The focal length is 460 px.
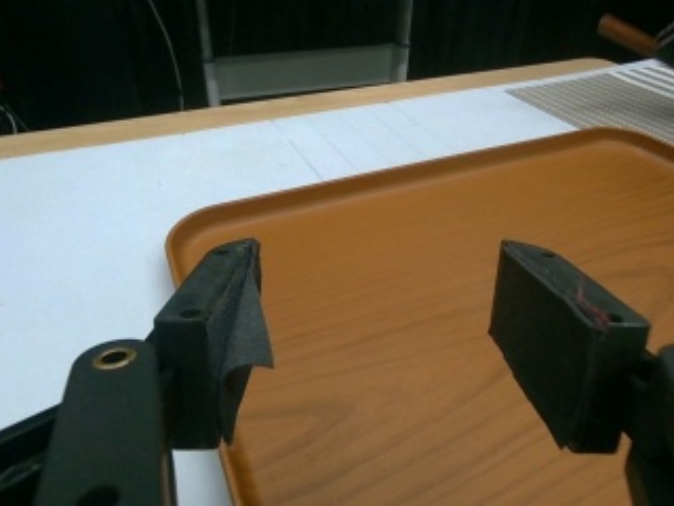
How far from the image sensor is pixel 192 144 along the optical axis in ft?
1.22

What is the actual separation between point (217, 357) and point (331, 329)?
5.43 inches

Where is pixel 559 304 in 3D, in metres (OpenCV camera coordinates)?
(0.037, 0.009, 0.077)

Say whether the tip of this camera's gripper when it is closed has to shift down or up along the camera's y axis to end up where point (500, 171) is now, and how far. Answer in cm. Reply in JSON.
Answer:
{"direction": "up", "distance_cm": 6.7}

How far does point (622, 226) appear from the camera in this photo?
0.29 m

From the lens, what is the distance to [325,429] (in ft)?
0.57

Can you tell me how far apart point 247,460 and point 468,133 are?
1.081 ft

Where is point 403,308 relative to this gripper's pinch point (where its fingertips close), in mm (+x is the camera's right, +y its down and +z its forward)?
(23, 21, 112)

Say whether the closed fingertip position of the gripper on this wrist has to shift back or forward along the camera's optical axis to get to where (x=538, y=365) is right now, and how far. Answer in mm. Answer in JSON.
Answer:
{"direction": "back", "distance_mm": 29}

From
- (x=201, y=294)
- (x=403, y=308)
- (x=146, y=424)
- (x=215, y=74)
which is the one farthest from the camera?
(x=215, y=74)

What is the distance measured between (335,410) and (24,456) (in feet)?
0.42

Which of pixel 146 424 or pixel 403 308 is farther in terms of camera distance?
pixel 403 308

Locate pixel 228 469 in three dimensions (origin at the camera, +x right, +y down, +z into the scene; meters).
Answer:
(-0.036, 0.072, 0.151)

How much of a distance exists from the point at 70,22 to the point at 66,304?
1.53m

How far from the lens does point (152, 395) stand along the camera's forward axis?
6.0cm

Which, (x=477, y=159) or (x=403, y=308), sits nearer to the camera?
(x=403, y=308)

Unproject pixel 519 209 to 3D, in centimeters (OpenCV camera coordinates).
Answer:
(11.9, -2.8, 29.9)

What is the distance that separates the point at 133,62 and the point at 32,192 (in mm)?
1372

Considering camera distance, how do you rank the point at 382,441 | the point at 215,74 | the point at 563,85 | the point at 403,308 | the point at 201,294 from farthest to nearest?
the point at 215,74
the point at 563,85
the point at 403,308
the point at 382,441
the point at 201,294

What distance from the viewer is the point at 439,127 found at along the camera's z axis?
1.338ft

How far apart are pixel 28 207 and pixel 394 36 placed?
5.649 ft

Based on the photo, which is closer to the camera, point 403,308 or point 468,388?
point 468,388

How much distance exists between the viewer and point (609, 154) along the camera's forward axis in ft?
1.19

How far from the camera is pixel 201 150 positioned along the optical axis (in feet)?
1.20

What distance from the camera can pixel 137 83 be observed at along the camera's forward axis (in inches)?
59.52

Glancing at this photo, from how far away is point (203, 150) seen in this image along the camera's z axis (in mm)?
364

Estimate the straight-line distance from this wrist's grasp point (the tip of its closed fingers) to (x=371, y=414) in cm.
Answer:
8.8
